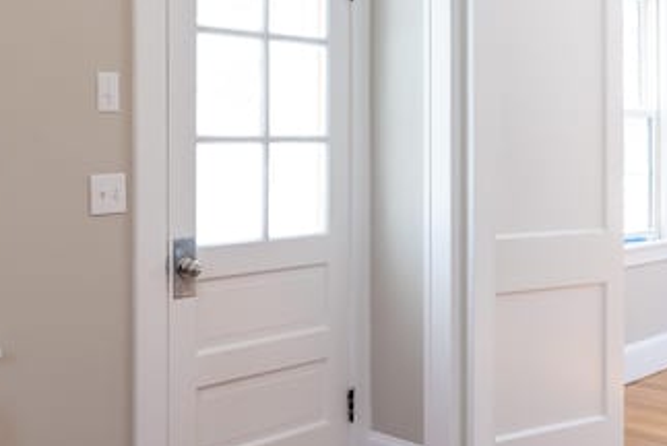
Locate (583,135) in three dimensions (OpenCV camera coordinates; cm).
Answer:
(95, -34, 333)

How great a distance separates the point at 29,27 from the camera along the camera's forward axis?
224 centimetres

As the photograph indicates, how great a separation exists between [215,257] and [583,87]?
1.57 metres

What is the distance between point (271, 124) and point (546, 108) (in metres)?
1.04

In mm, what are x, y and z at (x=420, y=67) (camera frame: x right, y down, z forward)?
(313, -569, 3088)

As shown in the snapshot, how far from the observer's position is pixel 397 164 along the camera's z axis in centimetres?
320

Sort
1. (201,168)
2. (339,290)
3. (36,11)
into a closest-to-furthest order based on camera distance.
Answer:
(36,11) < (201,168) < (339,290)

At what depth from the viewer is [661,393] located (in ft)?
15.2

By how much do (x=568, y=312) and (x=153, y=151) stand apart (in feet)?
5.61

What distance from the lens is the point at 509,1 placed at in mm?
3072

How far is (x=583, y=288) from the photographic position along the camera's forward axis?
337cm

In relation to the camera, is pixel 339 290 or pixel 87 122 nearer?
pixel 87 122

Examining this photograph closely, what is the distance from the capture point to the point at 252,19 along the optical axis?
112 inches

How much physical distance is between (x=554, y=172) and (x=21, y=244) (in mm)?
1950

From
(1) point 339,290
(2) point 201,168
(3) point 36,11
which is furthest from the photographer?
(1) point 339,290

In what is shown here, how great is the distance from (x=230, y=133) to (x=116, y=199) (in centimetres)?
50

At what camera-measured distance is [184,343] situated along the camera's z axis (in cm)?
273

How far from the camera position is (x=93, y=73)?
2398 mm

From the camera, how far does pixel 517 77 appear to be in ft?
10.2

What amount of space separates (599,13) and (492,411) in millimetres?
1569

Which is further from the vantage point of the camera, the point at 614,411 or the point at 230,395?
the point at 614,411

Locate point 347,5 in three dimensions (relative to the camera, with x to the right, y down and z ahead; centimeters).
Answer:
(5, -83, 317)

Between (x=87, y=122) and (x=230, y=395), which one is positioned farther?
(x=230, y=395)
